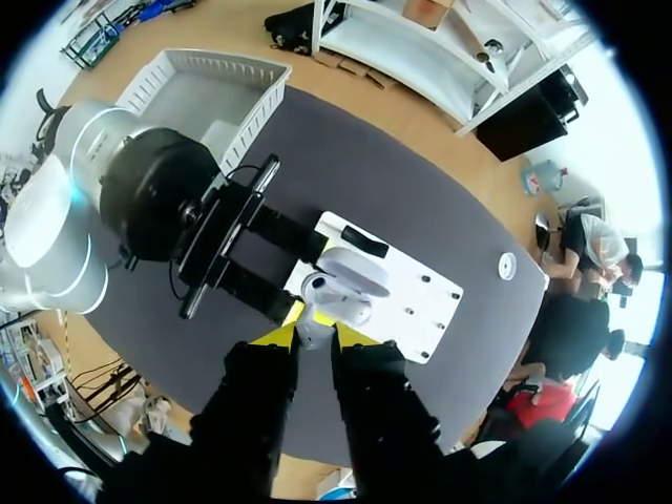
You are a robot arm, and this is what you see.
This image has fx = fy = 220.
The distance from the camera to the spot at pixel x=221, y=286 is 137 mm.
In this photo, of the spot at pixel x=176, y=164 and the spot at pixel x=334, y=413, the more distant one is the spot at pixel x=334, y=413.
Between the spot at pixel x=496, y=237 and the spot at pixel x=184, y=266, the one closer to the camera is the spot at pixel x=184, y=266.
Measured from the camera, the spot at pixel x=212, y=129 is 325 mm away.
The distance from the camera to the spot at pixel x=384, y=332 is 335 mm.
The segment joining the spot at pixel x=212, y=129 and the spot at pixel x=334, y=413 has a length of 568 mm.
